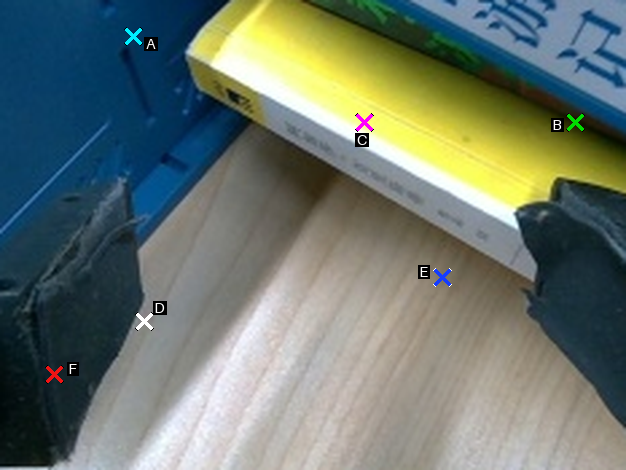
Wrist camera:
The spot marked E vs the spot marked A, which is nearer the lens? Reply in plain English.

The spot marked A is closer to the camera.

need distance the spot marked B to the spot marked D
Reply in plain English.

Looks like 4.3 inches.

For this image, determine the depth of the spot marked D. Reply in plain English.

I'd say 5.8 inches.

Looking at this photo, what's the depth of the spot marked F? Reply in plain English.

Its depth is about 2.8 inches.

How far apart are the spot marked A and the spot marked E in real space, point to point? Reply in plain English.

Approximately 3.8 inches.

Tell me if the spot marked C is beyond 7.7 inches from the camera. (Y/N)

N

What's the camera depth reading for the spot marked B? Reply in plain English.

Maybe 4.0 inches.

